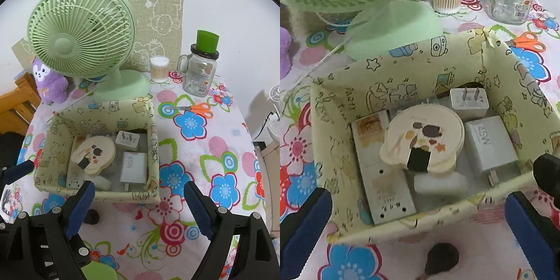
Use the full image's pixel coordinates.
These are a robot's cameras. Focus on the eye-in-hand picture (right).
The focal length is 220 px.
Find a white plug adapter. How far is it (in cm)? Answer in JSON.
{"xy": [468, 99], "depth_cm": 22.1}
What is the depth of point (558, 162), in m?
0.081
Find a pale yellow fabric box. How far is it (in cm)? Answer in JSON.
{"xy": [407, 65], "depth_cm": 21.0}
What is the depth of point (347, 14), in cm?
38.0
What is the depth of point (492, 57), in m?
0.214
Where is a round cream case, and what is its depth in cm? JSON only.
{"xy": [425, 134], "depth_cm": 19.8}
